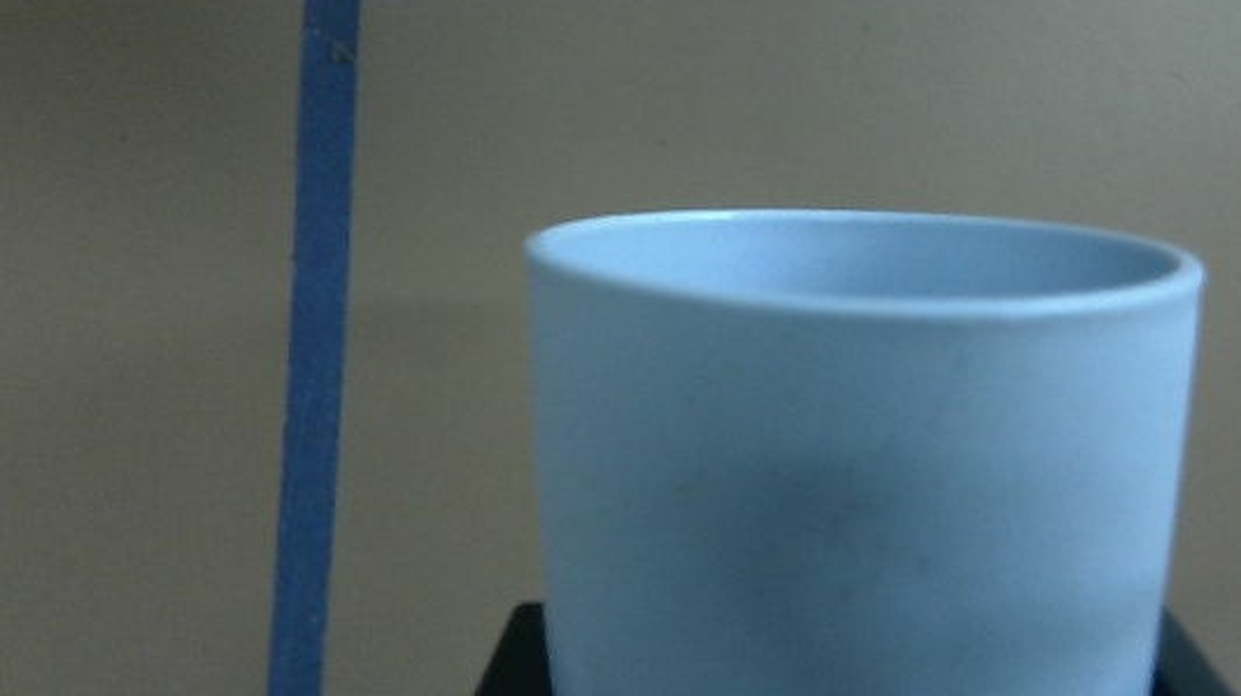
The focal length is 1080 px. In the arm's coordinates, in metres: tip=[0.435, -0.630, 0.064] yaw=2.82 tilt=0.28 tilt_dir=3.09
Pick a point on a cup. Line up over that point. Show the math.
Cup: at (862, 452)
Spot straight below the gripper: (830, 642)
Gap right in the image ≈ -0.012 m (measured in the arm's xy plane; from this camera angle, the point appears right of the landing spot)
Gap up in the image ≈ 0.039 m
Image right, in the arm's axes = (cos(yaw), sin(yaw)) = (cos(2.82), sin(2.82)) = (-0.949, 0.316)
Image up, in the arm's axes = (-sin(yaw), cos(yaw)) = (-0.316, -0.949)
Move = gap right · image right + gap up · image up = -0.012 · (-0.949, 0.316) + 0.039 · (-0.316, -0.949) = (-0.001, -0.041) m
Goal = tip + move = (0.435, -0.630) + (-0.001, -0.041) = (0.434, -0.671) m
Length of the move = √((-0.001)² + (-0.041)²) = 0.041 m
Already lined up (within 0.02 m)? 0.041 ≥ 0.02, so no
